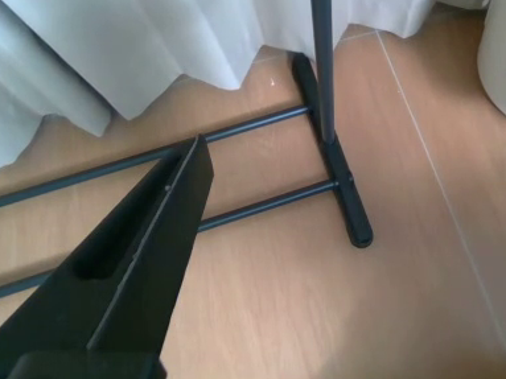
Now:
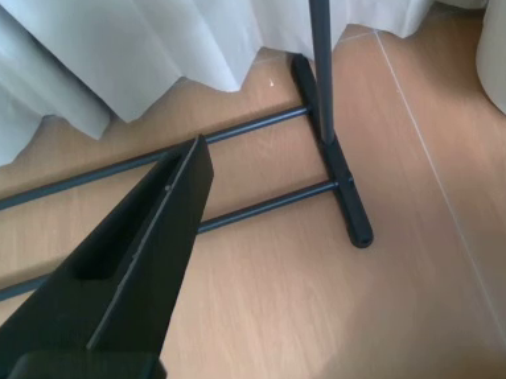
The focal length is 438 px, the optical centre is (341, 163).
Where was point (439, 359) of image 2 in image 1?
[438, 360]
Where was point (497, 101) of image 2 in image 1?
[498, 102]
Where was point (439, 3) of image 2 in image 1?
[440, 3]
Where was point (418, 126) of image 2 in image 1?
[418, 126]
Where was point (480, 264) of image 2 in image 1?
[479, 265]
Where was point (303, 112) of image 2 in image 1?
[303, 112]
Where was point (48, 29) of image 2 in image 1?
[49, 26]
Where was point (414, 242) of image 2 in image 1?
[414, 242]
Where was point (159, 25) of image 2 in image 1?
[160, 23]
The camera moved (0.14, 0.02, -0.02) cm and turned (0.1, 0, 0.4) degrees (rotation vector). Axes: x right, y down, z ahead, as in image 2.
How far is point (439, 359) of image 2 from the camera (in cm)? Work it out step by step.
In image 1: (438, 360)
Lens distortion: small
Corrected for the turn = (438, 360) rotated by (-0.1, 0, -0.4) degrees = (439, 360)
Parallax in y = 360 - 359 = 1 px, too small to triangulate
Depth by eye ≈ 69.8 cm
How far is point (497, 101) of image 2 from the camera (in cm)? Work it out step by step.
In image 1: (498, 102)
Lens distortion: small
Corrected for the turn = (498, 102) rotated by (-0.1, 0, -0.4) degrees = (498, 102)
Parallax in x = 498 - 497 = 1 px, too small to triangulate
Depth by eye ≈ 83.1 cm
